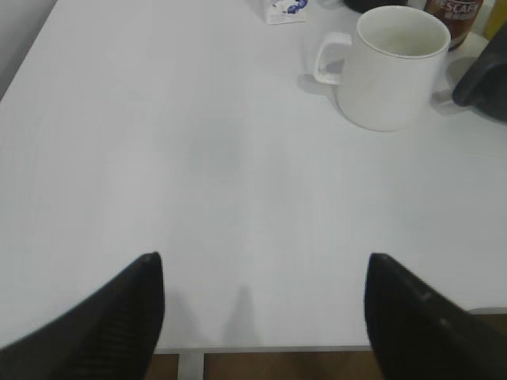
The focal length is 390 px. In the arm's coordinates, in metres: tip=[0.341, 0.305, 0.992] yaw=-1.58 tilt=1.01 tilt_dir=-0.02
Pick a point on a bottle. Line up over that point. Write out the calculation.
Bottle: pixel (456, 13)
Spot straight below the gripper: below the picture
Gap right in the picture ≈ 0.217 m
Gap up in the picture ≈ 0.352 m
Picture right, in the arm's axes = (cos(yaw), sin(yaw)) = (cos(-1.58), sin(-1.58)) = (-0.009, -1.000)
Picture up, in the arm's axes = (-sin(yaw), cos(yaw)) = (1.000, -0.009)
Move = gap right · picture right + gap up · picture up = 0.217 · (-0.009, -1.000) + 0.352 · (1.000, -0.009) = (0.350, -0.220) m
Target = tip + move = (0.341, 0.305) + (0.350, -0.220) = (0.691, 0.085) m
Length of the move = √(0.350² + (-0.220)²) = 0.413 m
Lined up before moving (within 0.02 m)? 0.413 ≥ 0.02, so no
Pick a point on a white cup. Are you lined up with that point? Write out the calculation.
White cup: pixel (400, 43)
Spot straight below the gripper: below the picture
Gap right in the picture ≈ 0.143 m
Gap up in the picture ≈ 0.296 m
Picture right, in the arm's axes = (cos(yaw), sin(yaw)) = (cos(-1.58), sin(-1.58)) = (-0.009, -1.000)
Picture up, in the arm's axes = (-sin(yaw), cos(yaw)) = (1.000, -0.009)
Move = gap right · picture right + gap up · picture up = 0.143 · (-0.009, -1.000) + 0.296 · (1.000, -0.009) = (0.295, -0.146) m
Target = tip + move = (0.341, 0.305) + (0.295, -0.146) = (0.636, 0.159) m
Length of the move = √(0.295² + (-0.146)²) = 0.329 m
Lined up (within 0.02 m)? 0.329 ≥ 0.02, so no
